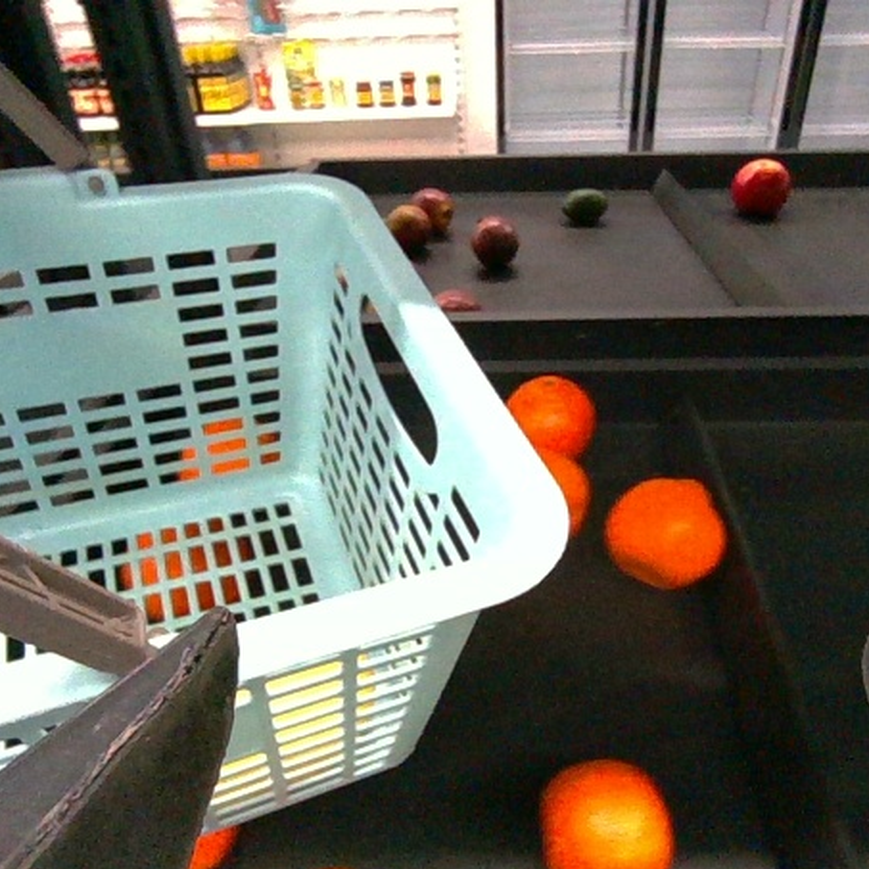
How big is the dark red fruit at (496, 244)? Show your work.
Real size ≈ 6.5 cm
Edges: (484, 220), (507, 266)
Apparent size = sqrt((507 - 484)^2 + (266 - 220)^2) = 51 px
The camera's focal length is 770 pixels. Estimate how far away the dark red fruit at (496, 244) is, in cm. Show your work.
Distance = focal length * real size / apparent size = 770 * 6.5 / 51 = 98.1 cm
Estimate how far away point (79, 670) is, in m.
0.177
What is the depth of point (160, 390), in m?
0.433
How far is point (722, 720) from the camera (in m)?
0.534
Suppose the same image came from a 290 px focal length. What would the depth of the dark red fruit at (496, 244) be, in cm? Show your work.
Distance = focal length * real size / apparent size = 290 * 6.5 / 51 = 37.0 cm
